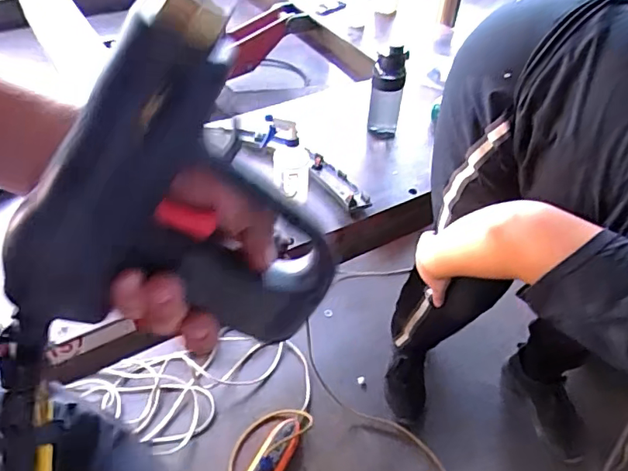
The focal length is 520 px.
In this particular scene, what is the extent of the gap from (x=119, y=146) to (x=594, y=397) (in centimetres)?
136.6

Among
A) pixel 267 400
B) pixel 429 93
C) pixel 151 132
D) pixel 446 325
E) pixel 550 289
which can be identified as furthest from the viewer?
pixel 429 93

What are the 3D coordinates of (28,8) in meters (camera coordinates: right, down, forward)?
(-1.126, -0.897, 2.052)

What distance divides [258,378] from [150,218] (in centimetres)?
124.0

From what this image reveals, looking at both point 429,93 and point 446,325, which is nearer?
point 446,325

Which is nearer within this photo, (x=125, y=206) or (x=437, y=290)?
(x=125, y=206)

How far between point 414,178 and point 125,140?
3.444ft

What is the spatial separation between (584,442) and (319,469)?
0.657 meters

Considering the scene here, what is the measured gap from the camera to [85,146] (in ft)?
0.801

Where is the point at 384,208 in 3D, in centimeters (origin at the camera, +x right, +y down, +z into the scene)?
(15.6, -5.9, 114.7)

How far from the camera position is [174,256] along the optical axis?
0.268 metres

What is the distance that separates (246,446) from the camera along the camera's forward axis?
128.8 centimetres

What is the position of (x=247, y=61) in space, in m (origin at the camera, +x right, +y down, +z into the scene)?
(-0.231, -0.606, 1.813)

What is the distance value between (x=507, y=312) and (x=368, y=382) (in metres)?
0.451

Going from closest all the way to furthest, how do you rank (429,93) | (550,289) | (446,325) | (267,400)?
(550,289)
(446,325)
(267,400)
(429,93)

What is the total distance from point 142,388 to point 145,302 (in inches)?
48.13

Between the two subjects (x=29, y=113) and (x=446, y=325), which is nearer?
(x=29, y=113)

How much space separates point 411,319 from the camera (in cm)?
120.5

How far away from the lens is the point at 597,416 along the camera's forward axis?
4.176 ft

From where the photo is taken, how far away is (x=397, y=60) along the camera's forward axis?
120.5 centimetres

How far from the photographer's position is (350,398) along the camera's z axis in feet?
4.596

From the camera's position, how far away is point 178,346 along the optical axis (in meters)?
1.437
